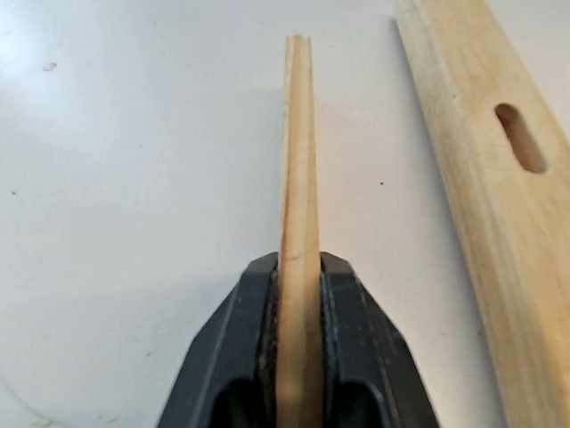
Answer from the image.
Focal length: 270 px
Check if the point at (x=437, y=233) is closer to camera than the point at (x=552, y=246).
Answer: No
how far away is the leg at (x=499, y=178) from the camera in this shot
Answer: 89 millimeters
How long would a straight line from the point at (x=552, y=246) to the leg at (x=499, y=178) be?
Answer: 26 millimeters
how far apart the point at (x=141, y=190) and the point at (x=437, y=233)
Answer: 124 millimeters
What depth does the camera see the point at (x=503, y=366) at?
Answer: 80 millimeters
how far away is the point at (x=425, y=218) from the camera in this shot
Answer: 110 millimeters
